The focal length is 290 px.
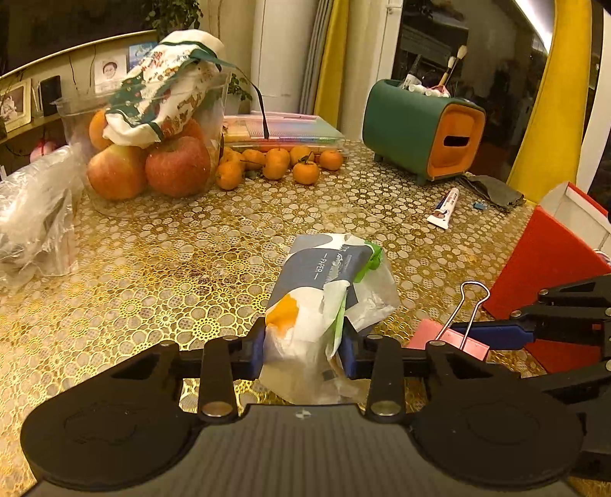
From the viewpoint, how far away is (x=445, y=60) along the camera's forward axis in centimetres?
157.3

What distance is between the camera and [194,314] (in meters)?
0.197

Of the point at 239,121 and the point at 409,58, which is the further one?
the point at 409,58

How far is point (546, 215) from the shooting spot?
6.23 inches

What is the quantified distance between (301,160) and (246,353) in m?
0.327

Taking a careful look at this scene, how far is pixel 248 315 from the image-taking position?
203 mm

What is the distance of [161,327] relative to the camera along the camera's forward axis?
0.602 ft

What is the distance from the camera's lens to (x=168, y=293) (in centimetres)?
20.8

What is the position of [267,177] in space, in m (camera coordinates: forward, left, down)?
(0.371, 0.050, -0.094)

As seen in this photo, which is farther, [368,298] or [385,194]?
[385,194]

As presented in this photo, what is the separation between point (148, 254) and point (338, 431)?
9.63 inches

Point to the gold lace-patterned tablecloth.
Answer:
(151, 268)

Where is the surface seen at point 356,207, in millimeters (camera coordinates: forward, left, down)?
(344, -61, -49)

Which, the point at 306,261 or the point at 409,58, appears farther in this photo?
the point at 409,58

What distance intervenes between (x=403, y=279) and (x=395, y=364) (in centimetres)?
18.3

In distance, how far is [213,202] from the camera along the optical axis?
32.1 centimetres

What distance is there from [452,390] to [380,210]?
0.302 metres

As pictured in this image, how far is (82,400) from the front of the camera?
4.7cm
